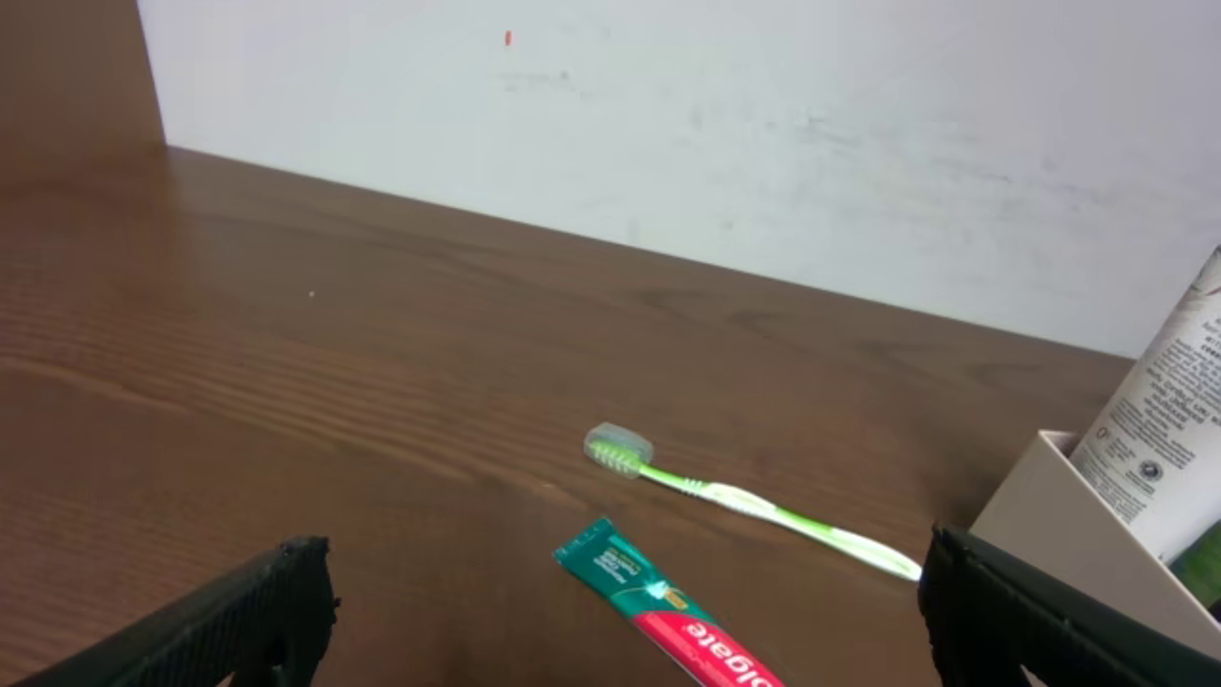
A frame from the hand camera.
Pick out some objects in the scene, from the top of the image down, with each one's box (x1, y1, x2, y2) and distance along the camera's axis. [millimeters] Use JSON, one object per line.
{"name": "white cylindrical container", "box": [1070, 248, 1221, 563], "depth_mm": 241}
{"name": "green white toothbrush", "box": [584, 424, 921, 580], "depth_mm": 353}
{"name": "white box", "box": [971, 431, 1221, 660], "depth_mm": 278}
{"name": "red green toothpaste tube", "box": [555, 519, 782, 687], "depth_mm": 291}

